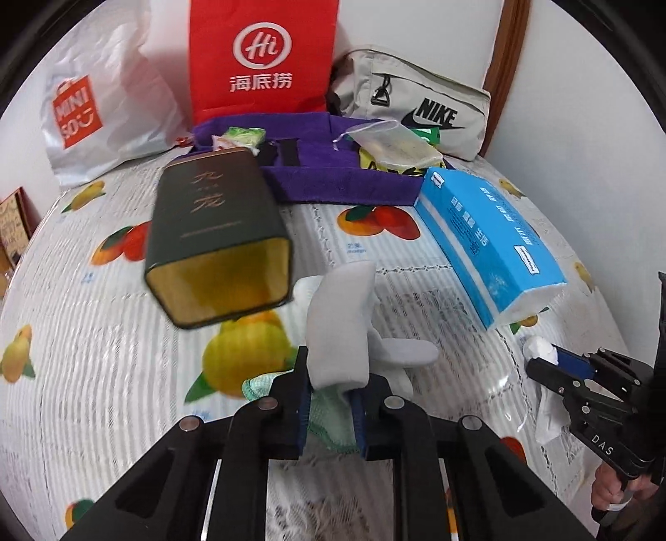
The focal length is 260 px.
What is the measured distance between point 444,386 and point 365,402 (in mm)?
96

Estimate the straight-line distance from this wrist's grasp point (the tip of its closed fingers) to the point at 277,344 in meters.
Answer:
0.037

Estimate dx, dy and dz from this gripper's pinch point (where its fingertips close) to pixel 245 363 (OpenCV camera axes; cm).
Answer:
(-4.8, 0.9, 0.9)

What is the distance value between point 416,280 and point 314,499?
0.170 m

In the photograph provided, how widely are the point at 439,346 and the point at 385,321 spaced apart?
0.142 feet

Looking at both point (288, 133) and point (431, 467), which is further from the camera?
point (288, 133)

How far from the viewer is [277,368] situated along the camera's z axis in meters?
0.141

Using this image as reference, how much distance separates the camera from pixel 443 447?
2.45 inches

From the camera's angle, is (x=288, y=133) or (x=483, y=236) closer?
(x=483, y=236)

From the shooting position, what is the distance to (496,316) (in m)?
0.162

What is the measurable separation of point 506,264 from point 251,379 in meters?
0.182

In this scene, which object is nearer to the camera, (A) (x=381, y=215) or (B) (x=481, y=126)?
(A) (x=381, y=215)

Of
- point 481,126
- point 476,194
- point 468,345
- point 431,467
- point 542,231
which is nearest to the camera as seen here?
point 431,467

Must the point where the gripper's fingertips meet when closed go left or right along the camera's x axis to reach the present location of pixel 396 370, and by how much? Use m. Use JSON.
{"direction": "right", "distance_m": 0.039}

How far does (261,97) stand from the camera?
1.021 feet

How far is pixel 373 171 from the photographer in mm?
227

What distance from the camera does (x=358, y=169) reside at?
0.731 feet

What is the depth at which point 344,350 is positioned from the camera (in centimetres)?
9.3

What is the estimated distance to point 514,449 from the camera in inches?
4.63

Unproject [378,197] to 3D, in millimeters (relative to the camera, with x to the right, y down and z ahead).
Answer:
(50, -93, 244)

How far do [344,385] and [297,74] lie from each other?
1.406 ft

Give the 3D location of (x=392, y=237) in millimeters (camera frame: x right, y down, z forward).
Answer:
(58, -47, 227)

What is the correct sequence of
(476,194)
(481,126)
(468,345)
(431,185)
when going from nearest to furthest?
1. (468,345)
2. (476,194)
3. (431,185)
4. (481,126)

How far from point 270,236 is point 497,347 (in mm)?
182

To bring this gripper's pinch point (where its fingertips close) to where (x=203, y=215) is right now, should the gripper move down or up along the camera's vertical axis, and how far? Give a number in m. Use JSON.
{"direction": "up", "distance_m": 0.074}

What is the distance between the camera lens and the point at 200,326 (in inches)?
5.88

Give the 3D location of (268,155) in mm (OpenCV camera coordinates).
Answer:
(-74, -164, 278)
